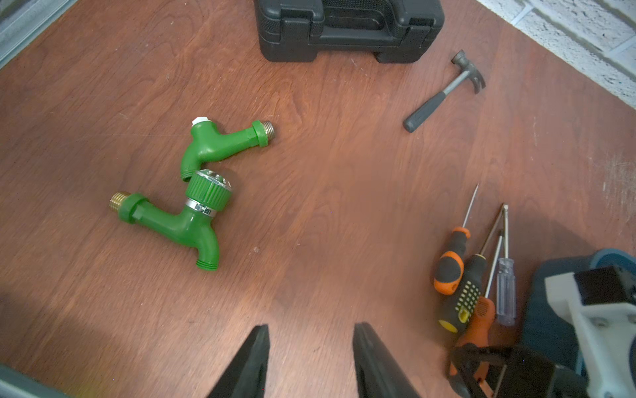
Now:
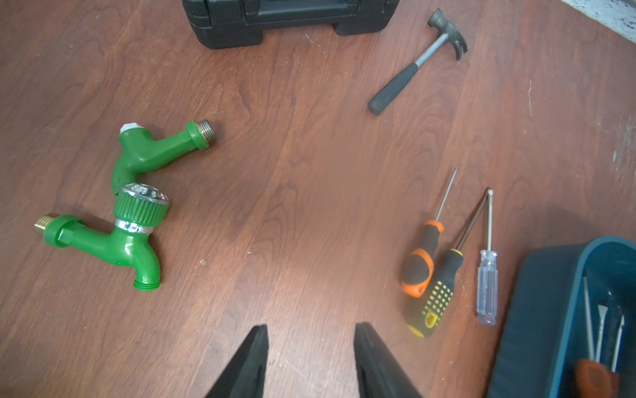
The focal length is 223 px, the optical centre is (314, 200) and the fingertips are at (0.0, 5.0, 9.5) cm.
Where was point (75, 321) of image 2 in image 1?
[132, 297]
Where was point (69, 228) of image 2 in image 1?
[142, 205]
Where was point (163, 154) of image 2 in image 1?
[229, 147]
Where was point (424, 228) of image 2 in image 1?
[453, 234]
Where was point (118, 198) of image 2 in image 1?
[192, 181]
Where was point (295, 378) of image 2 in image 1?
[337, 366]
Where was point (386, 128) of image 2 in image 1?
[417, 144]
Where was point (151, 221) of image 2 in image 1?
[219, 205]
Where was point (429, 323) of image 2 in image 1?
[462, 319]
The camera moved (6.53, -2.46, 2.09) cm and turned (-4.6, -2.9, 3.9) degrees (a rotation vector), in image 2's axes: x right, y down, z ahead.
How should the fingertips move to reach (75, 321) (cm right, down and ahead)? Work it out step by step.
Same point in image 1: (132, 297)
Lens distortion: small
Corrected for the turn = (132, 297) rotated by (4.6, 2.9, -3.9) degrees = (161, 284)
Parallax in x = 161 - 75 = 86 px
Pixels from centre = 161 - 314 = -153 px
Depth = (focal length * move right - pixels from centre * move ahead) / parallax = (223 * 6.53 - (-153) * 2.09) / 86 = (1456.19 - (-319.77)) / 86 = 1775.96 / 86 = 20.7 cm
Right of the camera: about -22.4 cm
Down from the camera: about 10.5 cm
Offset = (right, down, depth) - fingertips = (-22.4, 10.5, 20.7) - (0.0, 5.0, 9.5) = (-22.4, 5.5, 11.2) cm
Between the fingers? no
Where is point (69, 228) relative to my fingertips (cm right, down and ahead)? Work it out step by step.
Same point in image 1: (142, 205)
Lens distortion: small
Corrected for the turn = (142, 205) rotated by (4.6, 2.9, -3.9) degrees = (160, 198)
Parallax in x = 160 - 69 = 91 px
Pixels from centre = 160 - 314 = -154 px
Depth = (focal length * move right - pixels from centre * move ahead) / parallax = (223 * 6.53 - (-154) * 2.09) / 91 = (1456.19 - (-321.86)) / 91 = 1778.05 / 91 = 19.5 cm
Right of the camera: about -21.6 cm
Down from the camera: about 2.3 cm
Offset = (right, down, depth) - fingertips = (-21.6, 2.3, 19.5) - (0.0, 5.0, 9.5) = (-21.6, -2.7, 10.0) cm
Between the fingers? no
